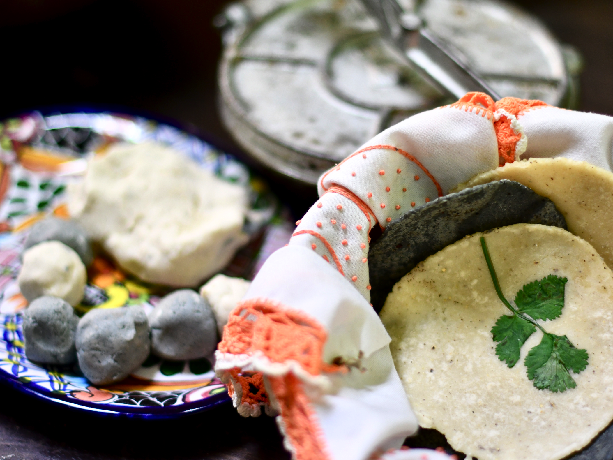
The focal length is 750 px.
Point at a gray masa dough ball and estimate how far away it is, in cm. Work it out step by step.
Location: (112, 343)
Edge pixels: (85, 375), (141, 308)
Span in the image = √((141 − 85)² + (375 − 308)²) = 87 px
Real span ≈ 4.4 cm
Distance from the camera = focal length × real span / span in the image = 750 × 4.4 / 87 = 37.9 cm
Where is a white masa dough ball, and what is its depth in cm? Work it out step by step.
Location: (160, 214)
Edge pixels: (70, 185), (239, 246)
Span in the image = √((239 − 70)² + (246 − 185)²) = 180 px
Real span ≈ 10.7 cm
Distance from the camera = focal length × real span / span in the image = 750 × 10.7 / 180 = 44.6 cm
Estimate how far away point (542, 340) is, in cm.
32.8
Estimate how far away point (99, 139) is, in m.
0.521
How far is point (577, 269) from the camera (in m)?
0.336
